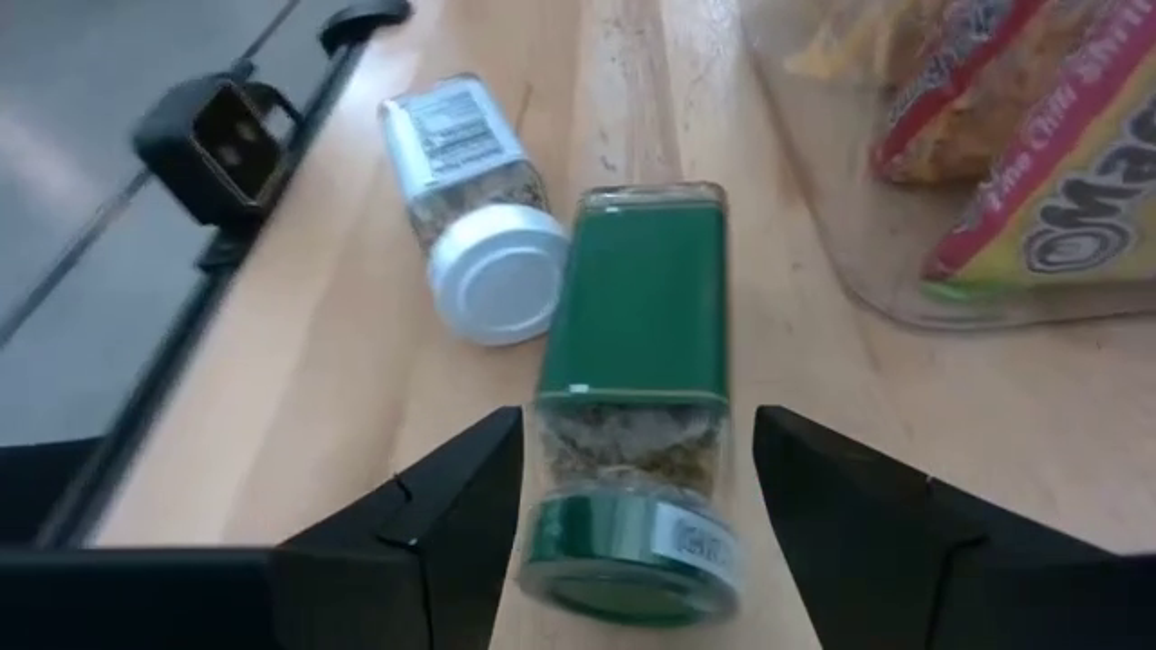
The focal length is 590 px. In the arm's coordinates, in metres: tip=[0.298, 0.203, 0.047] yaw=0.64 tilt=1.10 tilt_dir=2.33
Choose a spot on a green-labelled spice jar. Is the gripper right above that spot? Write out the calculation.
Green-labelled spice jar: pixel (636, 343)
Where the gripper would land: (641, 439)
Offset right in the picture ≈ 0.000 m
Offset up in the picture ≈ 0.022 m
Picture right, in the arm's axes = (cos(yaw), sin(yaw)) = (cos(0.64), sin(0.64)) = (0.802, 0.597)
Picture up, in the arm's axes = (-sin(yaw), cos(yaw)) = (-0.597, 0.802)
Move = offset right × picture right + offset up × picture up = 0.000 × (0.802, 0.597) + 0.022 × (-0.597, 0.802) = (-0.013, 0.018) m
Goal = tip + move = (0.298, 0.203) + (-0.013, 0.018) = (0.285, 0.221) m
Distance to move = √((-0.013)² + 0.018²) = 0.022 m
Lined up (within 0.02 m)? 0.022 ≥ 0.02, so no
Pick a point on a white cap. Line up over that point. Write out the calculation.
White cap: pixel (497, 277)
Where the gripper would land: (641, 439)
Offset right in the picture ≈ -0.040 m
Offset up in the picture ≈ 0.066 m
Picture right, in the arm's axes = (cos(yaw), sin(yaw)) = (cos(0.64), sin(0.64)) = (0.802, 0.597)
Picture up, in the arm's axes = (-sin(yaw), cos(yaw)) = (-0.597, 0.802)
Move = offset right × picture right + offset up × picture up = -0.040 × (0.802, 0.597) + 0.066 × (-0.597, 0.802) = (-0.071, 0.029) m
Goal = tip + move = (0.298, 0.203) + (-0.071, 0.029) = (0.227, 0.232) m
Distance to move = √((-0.071)² + 0.029²) = 0.077 m
Lined up before the move (within 0.02 m)? 0.077 ≥ 0.02, so no
